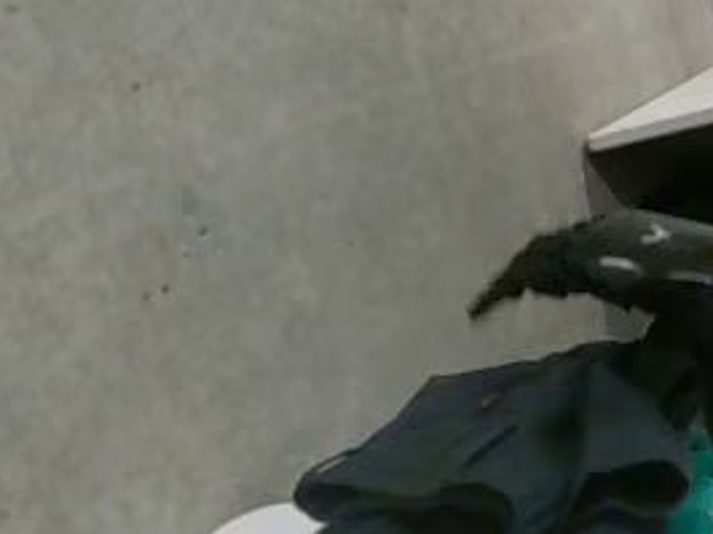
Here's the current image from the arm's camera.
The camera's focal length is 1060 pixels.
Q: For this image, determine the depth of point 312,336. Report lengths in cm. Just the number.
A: 109
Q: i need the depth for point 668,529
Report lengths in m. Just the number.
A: 0.57
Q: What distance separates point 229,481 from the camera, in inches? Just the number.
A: 38
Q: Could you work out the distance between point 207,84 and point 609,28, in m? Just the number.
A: 1.12
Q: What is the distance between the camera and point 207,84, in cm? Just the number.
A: 101
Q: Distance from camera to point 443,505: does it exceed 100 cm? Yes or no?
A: No
